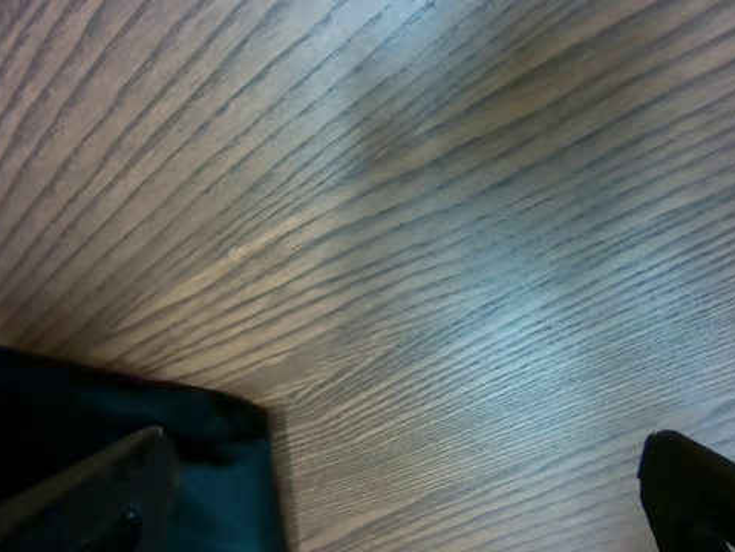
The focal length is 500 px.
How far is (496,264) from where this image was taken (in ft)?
0.625

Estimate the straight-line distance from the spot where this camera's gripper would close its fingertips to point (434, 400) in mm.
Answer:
141

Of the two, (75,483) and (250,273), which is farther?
(250,273)

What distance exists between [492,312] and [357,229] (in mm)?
65

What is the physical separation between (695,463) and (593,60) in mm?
125

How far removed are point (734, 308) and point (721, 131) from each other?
71 millimetres

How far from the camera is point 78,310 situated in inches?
9.79

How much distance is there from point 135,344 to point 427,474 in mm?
161

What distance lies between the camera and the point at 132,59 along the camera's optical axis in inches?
7.16

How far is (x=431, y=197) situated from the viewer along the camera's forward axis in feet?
0.601

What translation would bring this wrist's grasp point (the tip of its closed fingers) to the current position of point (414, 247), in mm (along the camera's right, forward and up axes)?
(11, 100, 46)

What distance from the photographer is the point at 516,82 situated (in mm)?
158

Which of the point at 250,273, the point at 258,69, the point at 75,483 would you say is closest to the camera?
the point at 75,483

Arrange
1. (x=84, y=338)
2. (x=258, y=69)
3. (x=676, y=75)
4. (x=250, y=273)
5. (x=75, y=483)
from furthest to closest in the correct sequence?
(x=84, y=338) > (x=250, y=273) > (x=258, y=69) > (x=676, y=75) > (x=75, y=483)

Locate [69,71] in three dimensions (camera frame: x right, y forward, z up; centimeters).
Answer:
(-10.9, 18.9, 7.5)

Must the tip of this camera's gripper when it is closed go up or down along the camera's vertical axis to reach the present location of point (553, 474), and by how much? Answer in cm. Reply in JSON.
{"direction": "down", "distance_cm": 6.4}

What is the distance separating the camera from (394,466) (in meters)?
0.259

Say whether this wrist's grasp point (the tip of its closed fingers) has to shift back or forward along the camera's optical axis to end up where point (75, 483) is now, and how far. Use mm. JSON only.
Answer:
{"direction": "back", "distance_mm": 23}

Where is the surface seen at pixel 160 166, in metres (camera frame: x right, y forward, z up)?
(-0.081, 0.201, 0.043)

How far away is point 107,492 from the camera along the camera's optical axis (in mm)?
78

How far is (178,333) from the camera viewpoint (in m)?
0.243

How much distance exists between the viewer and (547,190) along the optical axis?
17.3cm

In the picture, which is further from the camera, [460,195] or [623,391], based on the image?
[623,391]

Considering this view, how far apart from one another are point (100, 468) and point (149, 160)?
151mm

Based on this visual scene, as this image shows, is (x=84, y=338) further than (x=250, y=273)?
Yes

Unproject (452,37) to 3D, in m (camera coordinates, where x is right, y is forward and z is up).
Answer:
(0.027, 0.156, 0.076)

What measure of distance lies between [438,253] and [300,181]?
60 millimetres
